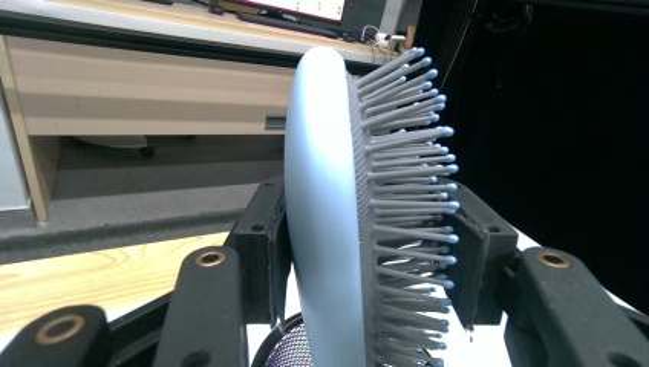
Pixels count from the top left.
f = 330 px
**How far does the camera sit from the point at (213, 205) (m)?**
1.431 m.

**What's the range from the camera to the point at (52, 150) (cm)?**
134.2 cm.

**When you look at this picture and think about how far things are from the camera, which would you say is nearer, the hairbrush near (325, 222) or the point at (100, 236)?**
The hairbrush near (325, 222).

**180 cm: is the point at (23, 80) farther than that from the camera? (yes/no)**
No.

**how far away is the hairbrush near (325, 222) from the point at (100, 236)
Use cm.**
134.8 cm.

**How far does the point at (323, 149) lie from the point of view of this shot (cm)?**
7.5 cm.

